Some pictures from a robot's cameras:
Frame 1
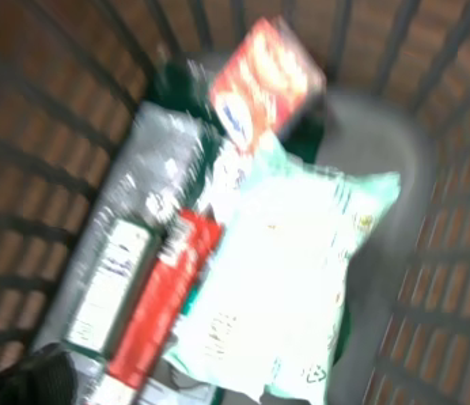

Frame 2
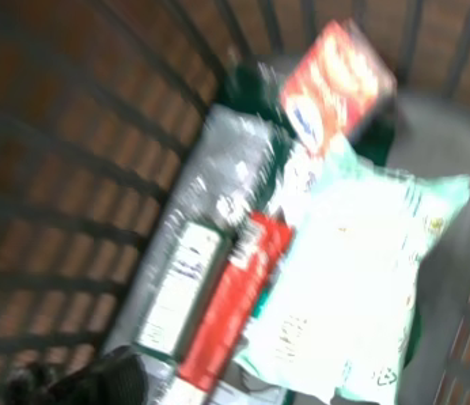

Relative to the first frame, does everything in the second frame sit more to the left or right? right
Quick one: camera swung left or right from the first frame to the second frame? left
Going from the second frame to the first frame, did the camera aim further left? no
